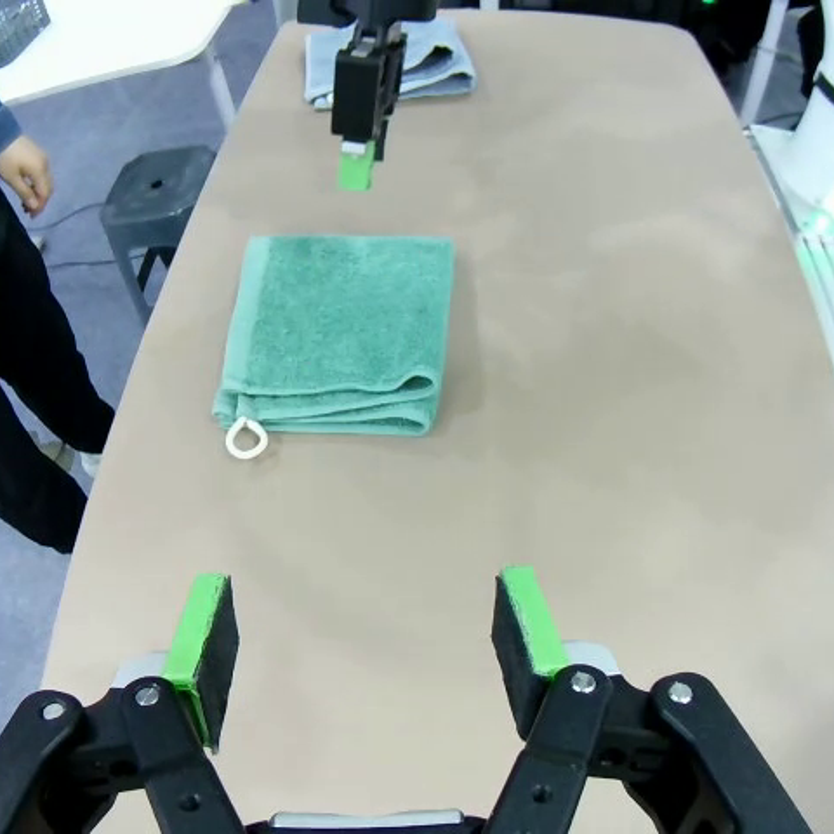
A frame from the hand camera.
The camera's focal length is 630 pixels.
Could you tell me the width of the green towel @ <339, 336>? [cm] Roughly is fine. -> 17
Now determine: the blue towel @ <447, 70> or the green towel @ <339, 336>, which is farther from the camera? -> blue towel
